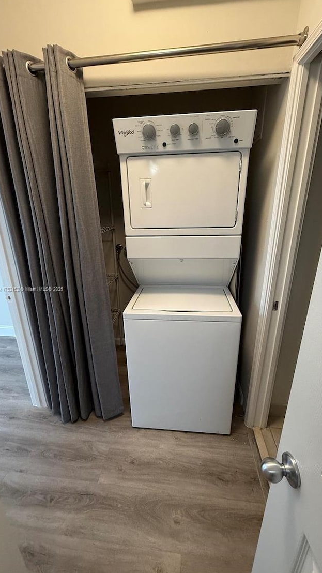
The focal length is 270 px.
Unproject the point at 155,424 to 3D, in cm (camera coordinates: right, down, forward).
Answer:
(-3, 91, 177)

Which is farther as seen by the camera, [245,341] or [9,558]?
[245,341]

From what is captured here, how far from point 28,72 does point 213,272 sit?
1.43 meters

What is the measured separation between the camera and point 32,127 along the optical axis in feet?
4.42

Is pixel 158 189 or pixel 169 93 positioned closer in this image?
pixel 158 189

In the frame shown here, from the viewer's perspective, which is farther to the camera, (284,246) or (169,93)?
(169,93)

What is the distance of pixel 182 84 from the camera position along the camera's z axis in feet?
4.31

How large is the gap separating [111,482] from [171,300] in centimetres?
106

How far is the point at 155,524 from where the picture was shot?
1285mm

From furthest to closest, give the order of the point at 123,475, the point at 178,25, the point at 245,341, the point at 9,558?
the point at 245,341, the point at 123,475, the point at 178,25, the point at 9,558

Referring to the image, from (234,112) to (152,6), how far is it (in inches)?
22.6

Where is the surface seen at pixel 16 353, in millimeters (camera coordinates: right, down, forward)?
(-1490, 689, 2765)

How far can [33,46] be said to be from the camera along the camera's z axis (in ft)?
4.42

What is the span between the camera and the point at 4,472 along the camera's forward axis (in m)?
1.56

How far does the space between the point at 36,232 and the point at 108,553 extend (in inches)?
62.3

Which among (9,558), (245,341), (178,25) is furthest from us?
(245,341)

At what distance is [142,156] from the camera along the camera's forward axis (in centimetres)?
148

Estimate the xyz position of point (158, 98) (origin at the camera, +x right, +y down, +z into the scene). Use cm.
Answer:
(-2, -144, 209)

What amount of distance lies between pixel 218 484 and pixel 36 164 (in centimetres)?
195

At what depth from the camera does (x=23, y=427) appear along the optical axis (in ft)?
6.08

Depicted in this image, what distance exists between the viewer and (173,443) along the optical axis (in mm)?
1699

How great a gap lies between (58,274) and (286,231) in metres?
1.27

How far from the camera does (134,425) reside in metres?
1.80
